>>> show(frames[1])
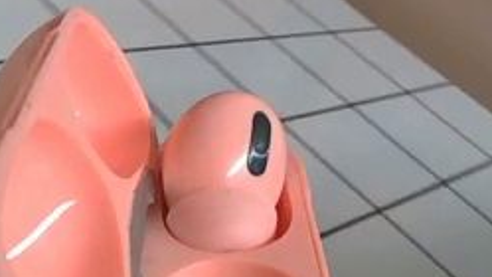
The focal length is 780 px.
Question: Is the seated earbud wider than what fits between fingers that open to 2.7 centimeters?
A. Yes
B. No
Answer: B

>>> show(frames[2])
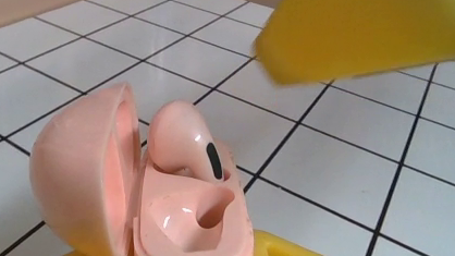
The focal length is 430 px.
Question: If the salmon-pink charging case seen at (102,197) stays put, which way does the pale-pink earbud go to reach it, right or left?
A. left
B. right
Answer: A

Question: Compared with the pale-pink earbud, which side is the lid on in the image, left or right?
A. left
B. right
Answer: A

